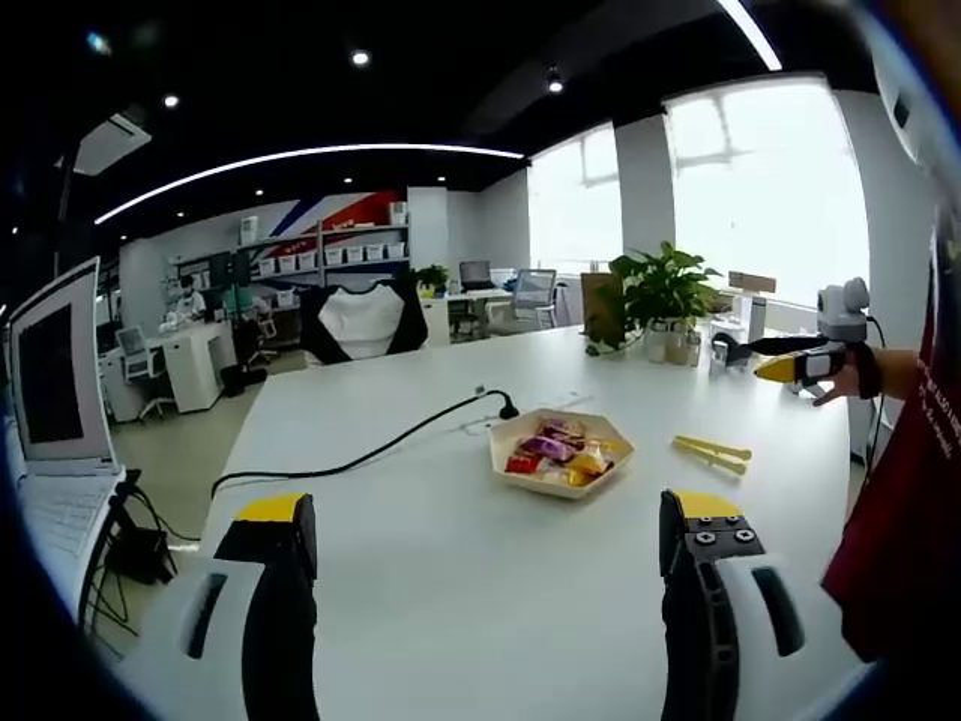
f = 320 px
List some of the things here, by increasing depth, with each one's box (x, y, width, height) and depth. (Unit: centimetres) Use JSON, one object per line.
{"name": "wrapped candy", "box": [568, 440, 40, 36], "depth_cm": 36.3}
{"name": "yellow tongs", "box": [673, 436, 79, 39], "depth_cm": 38.4}
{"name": "wrapped candy", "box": [520, 436, 55, 27], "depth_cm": 41.1}
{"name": "wrapped candy", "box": [506, 452, 33, 23], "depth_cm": 41.7}
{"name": "green potted plant", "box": [610, 242, 109, 120], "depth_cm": 81.6}
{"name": "white cabinet", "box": [420, 299, 30, 48], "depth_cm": 283.4}
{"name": "white office chair", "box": [485, 269, 72, 66], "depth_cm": 283.5}
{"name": "green potted plant", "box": [414, 264, 35, 33], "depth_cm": 313.3}
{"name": "laptop", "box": [459, 261, 37, 32], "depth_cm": 330.5}
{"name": "white storage bin", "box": [279, 255, 18, 18], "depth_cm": 387.7}
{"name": "white storage bin", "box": [299, 251, 18, 19], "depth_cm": 399.4}
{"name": "black office chair", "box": [447, 300, 32, 39], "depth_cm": 400.3}

